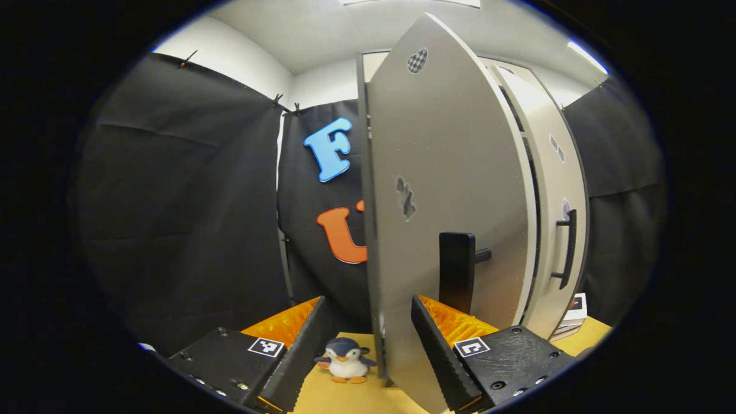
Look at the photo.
- Distance of the surface at <373, 292> from the lens, in millimeters?
= 329
- does the surface at <356, 129> sit closer to the lens than the surface at <377, 233> does
Reply YES or NO.
= NO
- What depth would a depth sensor at the camera report for the surface at <250, 292>, in millimeters?
= 680
- Can you tell how far the surface at <335, 270> is from the camera, in millimeters?
= 902
